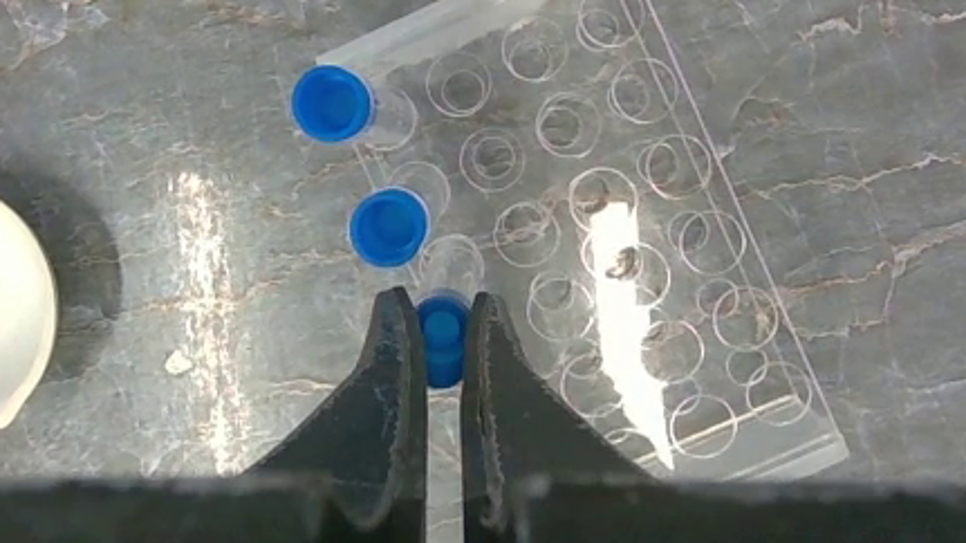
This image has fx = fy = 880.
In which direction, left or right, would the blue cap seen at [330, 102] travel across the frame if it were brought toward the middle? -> right
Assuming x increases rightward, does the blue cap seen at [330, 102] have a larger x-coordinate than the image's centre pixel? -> no
